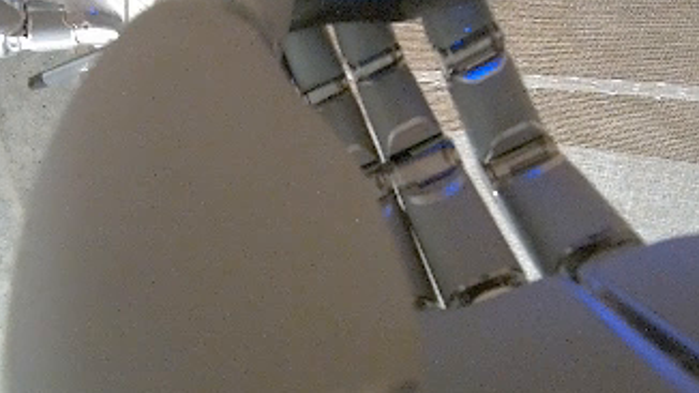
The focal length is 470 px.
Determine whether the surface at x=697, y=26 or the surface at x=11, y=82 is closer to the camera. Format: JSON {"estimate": "surface at x=697, y=26"}
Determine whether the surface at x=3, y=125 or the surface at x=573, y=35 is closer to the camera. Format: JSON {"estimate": "surface at x=573, y=35"}
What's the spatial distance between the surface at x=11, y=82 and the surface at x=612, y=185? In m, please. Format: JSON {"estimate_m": 0.918}
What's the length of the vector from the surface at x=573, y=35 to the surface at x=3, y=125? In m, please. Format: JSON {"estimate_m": 0.884}
